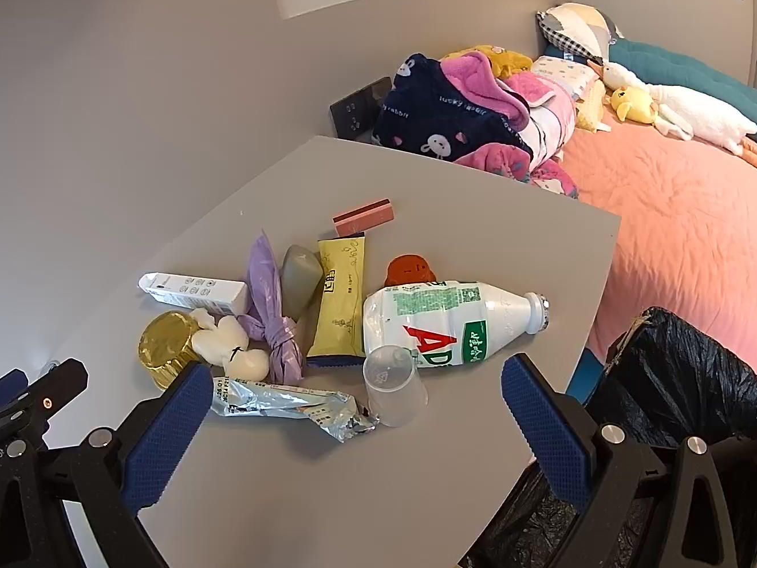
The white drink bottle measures 0.06 m across.
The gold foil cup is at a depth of 0.27 m.
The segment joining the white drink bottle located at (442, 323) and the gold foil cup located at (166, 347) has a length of 0.24 m.
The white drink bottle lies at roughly 0.24 m from the camera.
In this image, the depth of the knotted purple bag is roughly 0.29 m.
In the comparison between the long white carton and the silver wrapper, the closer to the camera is the silver wrapper.
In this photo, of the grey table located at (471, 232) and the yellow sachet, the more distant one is the grey table.
